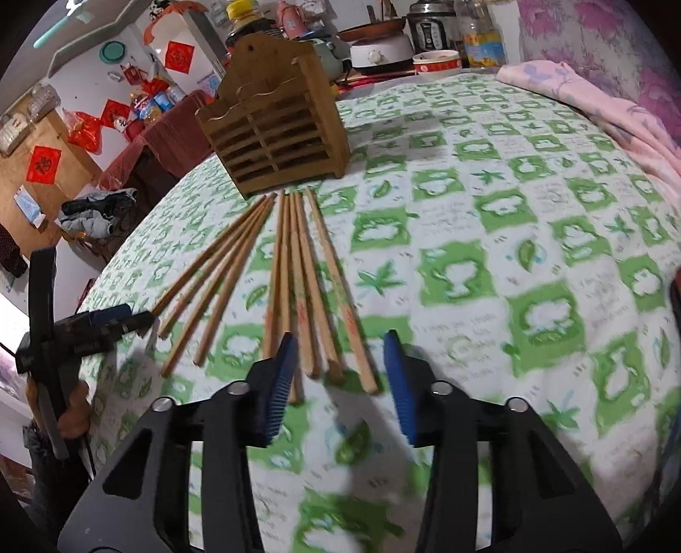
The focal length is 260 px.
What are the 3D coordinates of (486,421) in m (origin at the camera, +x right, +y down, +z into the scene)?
(0.045, 0.046, 0.062)

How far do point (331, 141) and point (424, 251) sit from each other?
0.16 metres

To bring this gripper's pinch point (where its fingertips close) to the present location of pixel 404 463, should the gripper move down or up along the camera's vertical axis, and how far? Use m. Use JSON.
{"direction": "down", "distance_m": 0.046}

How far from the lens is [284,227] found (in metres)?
0.23

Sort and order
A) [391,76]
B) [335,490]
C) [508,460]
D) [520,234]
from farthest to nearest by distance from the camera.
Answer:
[391,76], [520,234], [335,490], [508,460]

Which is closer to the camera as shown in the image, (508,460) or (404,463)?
(508,460)

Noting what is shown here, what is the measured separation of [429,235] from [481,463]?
0.14 m

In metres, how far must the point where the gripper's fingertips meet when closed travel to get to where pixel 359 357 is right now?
0.01

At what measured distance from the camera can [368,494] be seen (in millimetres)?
84

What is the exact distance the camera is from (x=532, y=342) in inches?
3.93

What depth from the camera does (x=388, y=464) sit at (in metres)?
0.09

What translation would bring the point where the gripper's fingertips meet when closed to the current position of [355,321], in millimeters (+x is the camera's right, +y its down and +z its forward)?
(7, -9, 16)

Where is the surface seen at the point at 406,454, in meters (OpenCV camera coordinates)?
(0.028, 0.079, 0.092)

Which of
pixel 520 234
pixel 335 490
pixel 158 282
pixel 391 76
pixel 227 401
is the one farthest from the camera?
pixel 391 76

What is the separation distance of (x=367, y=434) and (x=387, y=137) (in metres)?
0.32

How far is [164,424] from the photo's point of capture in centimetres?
5.4

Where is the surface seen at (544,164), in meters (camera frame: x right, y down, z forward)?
(0.187, -0.099, 0.172)

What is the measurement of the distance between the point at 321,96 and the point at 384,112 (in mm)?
195

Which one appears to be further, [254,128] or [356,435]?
[254,128]

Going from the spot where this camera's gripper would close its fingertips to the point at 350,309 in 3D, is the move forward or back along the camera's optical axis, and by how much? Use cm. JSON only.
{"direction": "forward", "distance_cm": 2.4}

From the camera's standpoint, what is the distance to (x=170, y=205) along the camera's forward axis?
484 millimetres

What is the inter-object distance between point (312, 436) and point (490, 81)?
62.3 centimetres

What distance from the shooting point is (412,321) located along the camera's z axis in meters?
0.13

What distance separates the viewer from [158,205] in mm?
558

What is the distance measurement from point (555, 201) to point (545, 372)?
0.435ft

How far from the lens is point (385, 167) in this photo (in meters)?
0.24

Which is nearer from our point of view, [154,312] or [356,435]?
[356,435]
